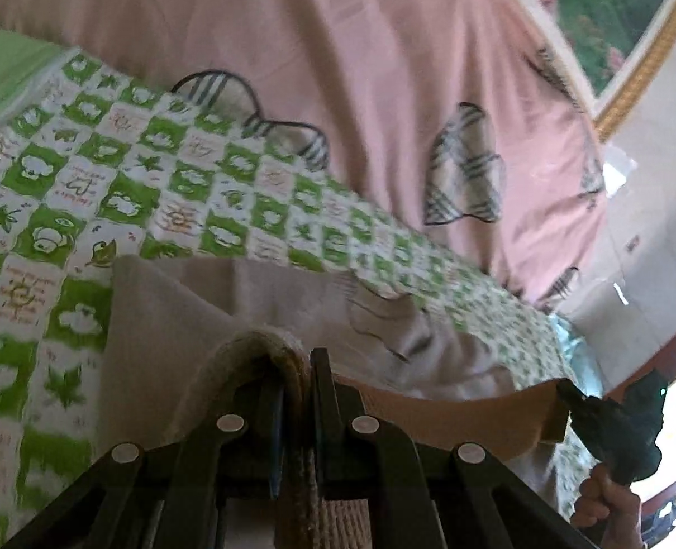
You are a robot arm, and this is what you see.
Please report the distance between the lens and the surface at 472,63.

Estimated at 34.7 cm.

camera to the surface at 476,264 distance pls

Roughly 62.0 cm.

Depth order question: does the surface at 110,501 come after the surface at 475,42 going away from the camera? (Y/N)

N

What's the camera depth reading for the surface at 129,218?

It's roughly 21.2 cm from the lens.

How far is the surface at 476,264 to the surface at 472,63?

About 37.4 cm apart.

